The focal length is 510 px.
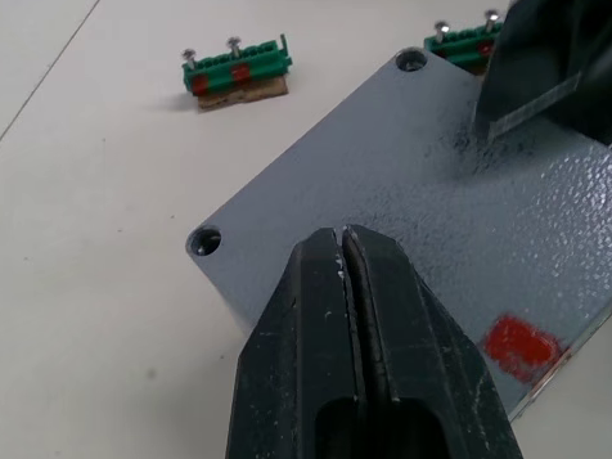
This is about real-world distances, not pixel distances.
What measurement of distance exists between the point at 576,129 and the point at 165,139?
16.3 cm

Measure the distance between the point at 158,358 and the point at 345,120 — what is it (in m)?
0.10

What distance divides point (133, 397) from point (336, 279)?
10.7cm

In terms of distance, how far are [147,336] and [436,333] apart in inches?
4.90

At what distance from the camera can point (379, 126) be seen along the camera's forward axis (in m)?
0.12

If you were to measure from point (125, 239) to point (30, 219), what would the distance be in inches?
1.84

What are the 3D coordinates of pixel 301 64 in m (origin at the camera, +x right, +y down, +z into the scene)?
(-0.002, -0.079, 0.239)

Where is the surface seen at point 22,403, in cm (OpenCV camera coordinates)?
(-9.0, 5.5, 16.1)

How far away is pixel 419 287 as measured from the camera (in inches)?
3.09

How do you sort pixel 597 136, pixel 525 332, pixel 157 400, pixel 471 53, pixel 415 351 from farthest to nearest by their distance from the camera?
pixel 471 53, pixel 157 400, pixel 597 136, pixel 525 332, pixel 415 351

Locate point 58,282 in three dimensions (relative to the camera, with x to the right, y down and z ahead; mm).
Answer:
(-91, 19, 186)

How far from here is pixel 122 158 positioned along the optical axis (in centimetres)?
21.7

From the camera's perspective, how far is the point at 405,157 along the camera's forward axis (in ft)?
0.38

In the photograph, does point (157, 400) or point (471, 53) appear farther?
point (471, 53)

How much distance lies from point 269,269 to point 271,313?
0.04 m

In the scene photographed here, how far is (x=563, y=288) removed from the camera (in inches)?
3.82

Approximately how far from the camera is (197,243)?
0.395 feet

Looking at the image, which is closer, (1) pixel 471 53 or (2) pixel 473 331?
(2) pixel 473 331

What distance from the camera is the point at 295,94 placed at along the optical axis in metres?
0.23

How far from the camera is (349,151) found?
0.395 ft

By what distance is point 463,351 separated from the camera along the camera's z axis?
0.219 ft

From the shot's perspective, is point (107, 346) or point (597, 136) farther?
point (107, 346)

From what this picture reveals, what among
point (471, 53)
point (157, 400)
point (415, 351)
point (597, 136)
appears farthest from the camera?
point (471, 53)
